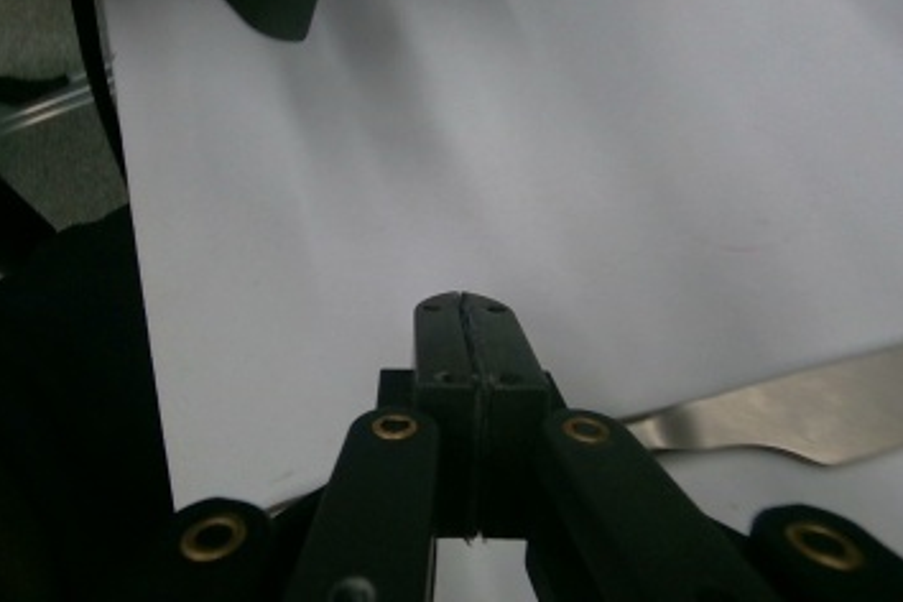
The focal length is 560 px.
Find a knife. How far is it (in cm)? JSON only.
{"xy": [807, 417], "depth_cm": 12.7}
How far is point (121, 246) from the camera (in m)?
0.24
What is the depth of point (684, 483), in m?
0.13
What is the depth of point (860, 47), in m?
0.16
